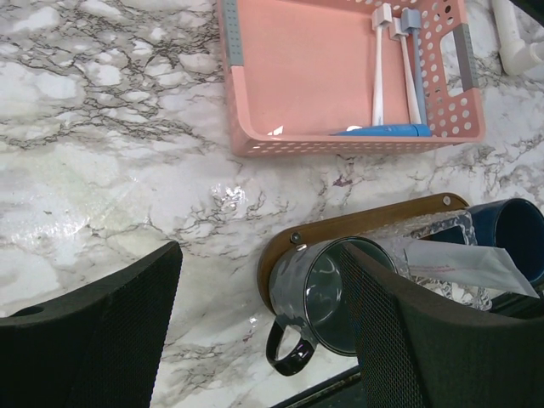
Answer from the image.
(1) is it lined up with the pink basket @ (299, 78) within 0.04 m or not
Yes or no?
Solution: No.
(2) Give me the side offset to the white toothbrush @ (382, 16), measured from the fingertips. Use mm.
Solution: 142 right
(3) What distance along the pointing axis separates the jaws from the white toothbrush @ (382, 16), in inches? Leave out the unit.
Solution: 14.5
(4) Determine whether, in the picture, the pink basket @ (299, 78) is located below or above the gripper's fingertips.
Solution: Above.
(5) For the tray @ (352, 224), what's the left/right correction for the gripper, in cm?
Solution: 9.2 right
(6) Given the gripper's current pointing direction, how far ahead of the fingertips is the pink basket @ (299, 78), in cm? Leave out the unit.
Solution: 28.8
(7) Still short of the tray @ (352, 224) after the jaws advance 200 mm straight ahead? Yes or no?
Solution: No.
